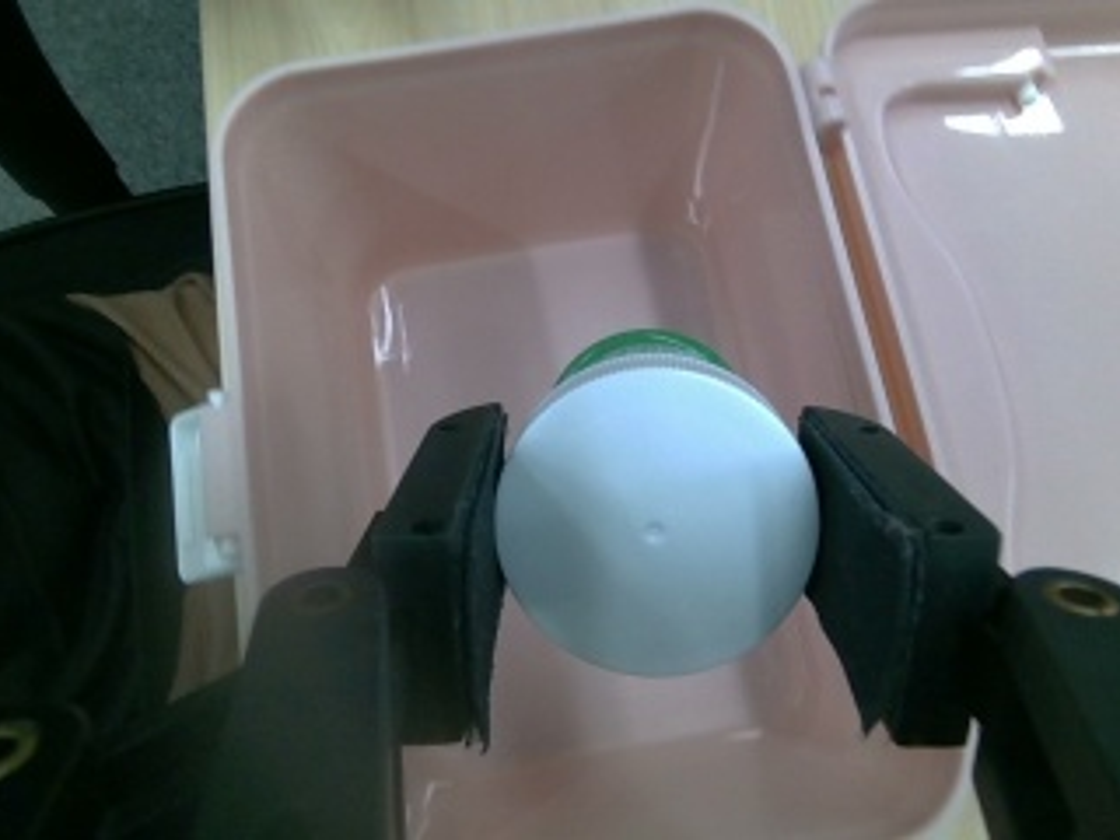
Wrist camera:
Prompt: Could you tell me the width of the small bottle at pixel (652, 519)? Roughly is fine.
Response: That'd be about 0.04 m.

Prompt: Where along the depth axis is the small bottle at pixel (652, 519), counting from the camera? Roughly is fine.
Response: Estimated at 0.09 m.

